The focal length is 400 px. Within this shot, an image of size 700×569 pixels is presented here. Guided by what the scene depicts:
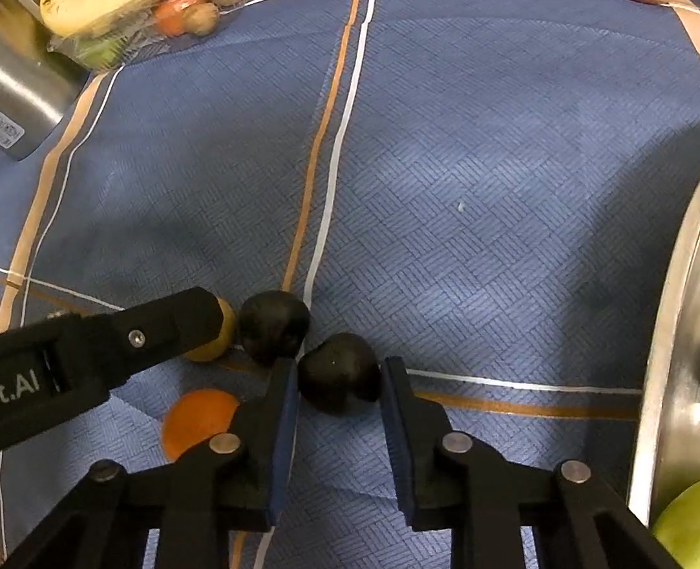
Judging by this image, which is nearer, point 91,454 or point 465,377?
point 465,377

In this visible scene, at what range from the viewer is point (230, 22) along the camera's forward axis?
214 mm

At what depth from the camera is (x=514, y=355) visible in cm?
11.8

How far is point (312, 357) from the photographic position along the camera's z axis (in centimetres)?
12.1

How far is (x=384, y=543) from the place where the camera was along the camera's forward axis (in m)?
0.111

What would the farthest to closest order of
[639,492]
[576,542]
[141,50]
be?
1. [141,50]
2. [639,492]
3. [576,542]

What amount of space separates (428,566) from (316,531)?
0.040m

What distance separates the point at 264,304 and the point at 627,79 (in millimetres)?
184

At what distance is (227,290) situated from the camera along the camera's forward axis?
15.3cm

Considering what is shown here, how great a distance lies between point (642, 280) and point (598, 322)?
0.079 feet

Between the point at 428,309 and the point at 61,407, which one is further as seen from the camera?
the point at 428,309

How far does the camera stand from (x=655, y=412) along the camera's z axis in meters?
0.075

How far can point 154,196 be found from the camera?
181mm

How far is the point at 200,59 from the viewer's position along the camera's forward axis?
20.9 centimetres

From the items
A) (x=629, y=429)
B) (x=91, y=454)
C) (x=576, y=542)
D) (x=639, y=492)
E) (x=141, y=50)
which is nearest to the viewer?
(x=576, y=542)

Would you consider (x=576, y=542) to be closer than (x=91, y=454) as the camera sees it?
Yes

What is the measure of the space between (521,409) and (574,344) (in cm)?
2.7

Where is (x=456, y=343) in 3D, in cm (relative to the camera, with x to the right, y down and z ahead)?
(3.5, 1.9, 12.5)

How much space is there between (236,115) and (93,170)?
4.32 inches

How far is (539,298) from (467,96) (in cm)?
8.9

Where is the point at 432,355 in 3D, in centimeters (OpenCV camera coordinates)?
(2.7, 2.3, 12.6)

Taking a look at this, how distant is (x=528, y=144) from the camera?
136 millimetres

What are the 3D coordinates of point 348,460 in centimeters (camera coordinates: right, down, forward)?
(0.0, 5.8, 12.3)
